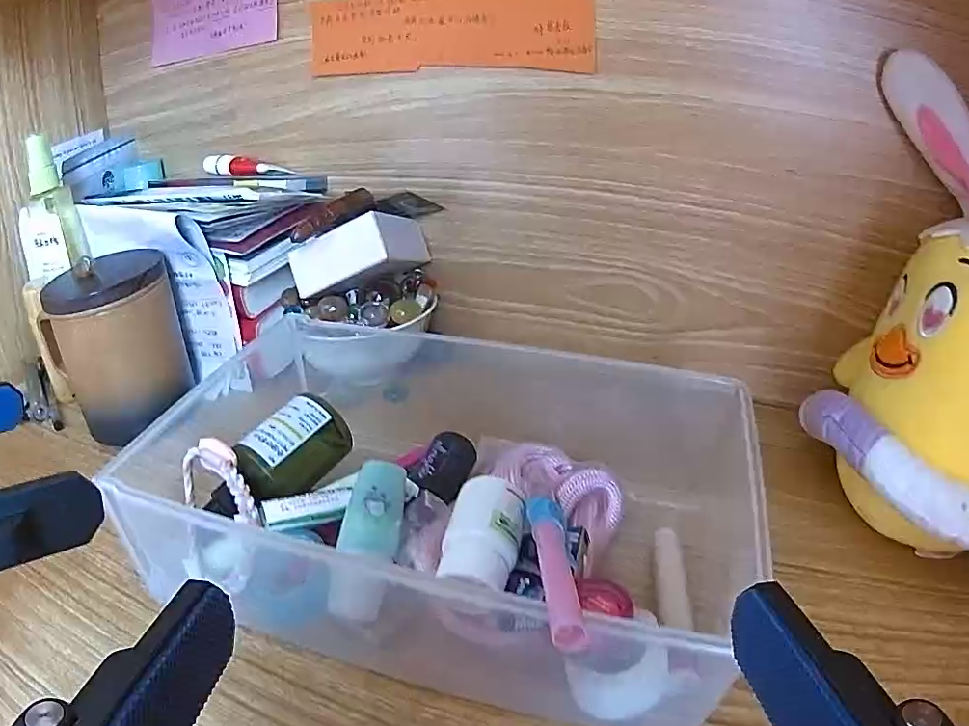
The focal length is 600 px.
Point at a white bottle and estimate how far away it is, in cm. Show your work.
Location: (482, 533)
Endpoints: (449, 522), (519, 539)
Span in the image = sqrt((519 - 449)^2 + (539 - 522)^2) = 72 px
True span ≈ 2.8 cm
Depth = focal length * true span / span in the image = 600 * 2.8 / 72 = 23.3 cm
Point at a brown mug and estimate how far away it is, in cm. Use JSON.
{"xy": [107, 324], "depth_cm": 30.5}
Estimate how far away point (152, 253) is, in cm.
34.3
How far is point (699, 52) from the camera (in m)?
0.29
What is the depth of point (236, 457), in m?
0.27
